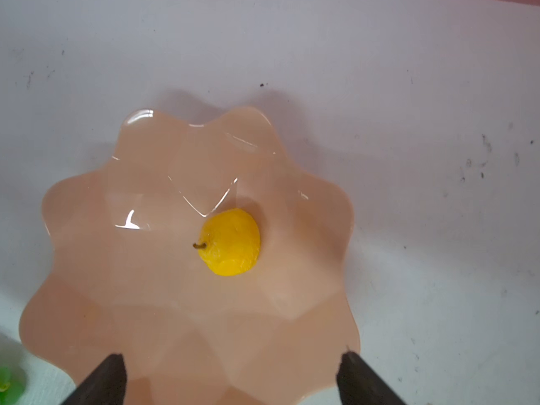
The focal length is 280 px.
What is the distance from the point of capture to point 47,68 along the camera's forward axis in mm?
308

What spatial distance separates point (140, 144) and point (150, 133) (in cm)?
1.3

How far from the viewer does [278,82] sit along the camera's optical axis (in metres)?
0.305

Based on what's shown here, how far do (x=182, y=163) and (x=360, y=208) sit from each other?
0.170 meters

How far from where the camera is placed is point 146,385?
208 mm

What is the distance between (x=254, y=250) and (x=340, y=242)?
0.066 meters

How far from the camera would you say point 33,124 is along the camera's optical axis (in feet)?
0.954

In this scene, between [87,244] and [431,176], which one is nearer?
[87,244]

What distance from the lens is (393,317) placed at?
0.253m

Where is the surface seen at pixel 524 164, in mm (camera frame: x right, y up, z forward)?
(227, 31, 287)

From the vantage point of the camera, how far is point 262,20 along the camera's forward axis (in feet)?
1.060

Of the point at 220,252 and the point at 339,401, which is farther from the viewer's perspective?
the point at 339,401

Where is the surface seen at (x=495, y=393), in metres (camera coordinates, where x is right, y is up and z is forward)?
(0.175, -0.141, 0.243)

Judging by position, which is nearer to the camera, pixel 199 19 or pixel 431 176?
pixel 431 176

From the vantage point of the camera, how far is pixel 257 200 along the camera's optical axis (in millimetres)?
252

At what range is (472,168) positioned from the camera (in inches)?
11.26

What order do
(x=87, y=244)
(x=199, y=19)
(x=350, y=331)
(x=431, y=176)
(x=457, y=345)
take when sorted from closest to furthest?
(x=350, y=331) → (x=87, y=244) → (x=457, y=345) → (x=431, y=176) → (x=199, y=19)

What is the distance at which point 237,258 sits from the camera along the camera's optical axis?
215mm

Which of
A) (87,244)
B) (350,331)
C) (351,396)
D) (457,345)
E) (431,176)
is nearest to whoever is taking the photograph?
(351,396)

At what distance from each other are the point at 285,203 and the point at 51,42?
0.347 m

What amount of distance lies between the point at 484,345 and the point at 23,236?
17.31 inches

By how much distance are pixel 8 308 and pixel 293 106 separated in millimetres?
349

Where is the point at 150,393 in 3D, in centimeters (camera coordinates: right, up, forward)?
(-9.4, -14.0, 20.5)
